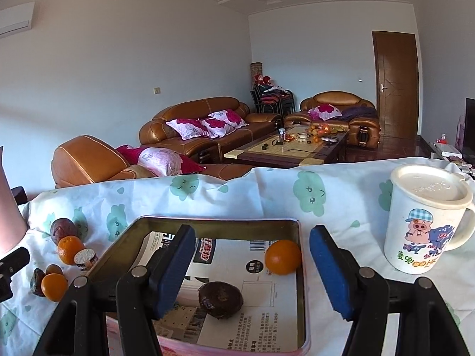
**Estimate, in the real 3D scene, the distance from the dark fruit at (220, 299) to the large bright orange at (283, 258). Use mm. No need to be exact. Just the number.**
71

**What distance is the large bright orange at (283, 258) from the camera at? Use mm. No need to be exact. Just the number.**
194

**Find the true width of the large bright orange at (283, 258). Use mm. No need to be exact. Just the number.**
36

